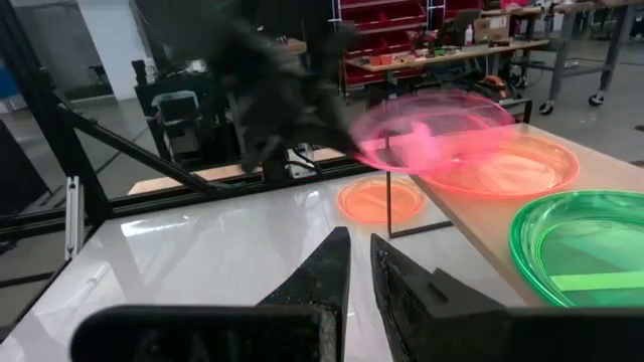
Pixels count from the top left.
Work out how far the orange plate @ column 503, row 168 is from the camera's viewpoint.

0.31 metres

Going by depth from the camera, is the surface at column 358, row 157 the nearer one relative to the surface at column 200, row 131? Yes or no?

yes

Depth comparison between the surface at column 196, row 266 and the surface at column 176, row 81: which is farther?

the surface at column 176, row 81

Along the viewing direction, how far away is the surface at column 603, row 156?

0.33 metres

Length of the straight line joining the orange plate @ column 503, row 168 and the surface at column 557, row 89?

3.41 metres

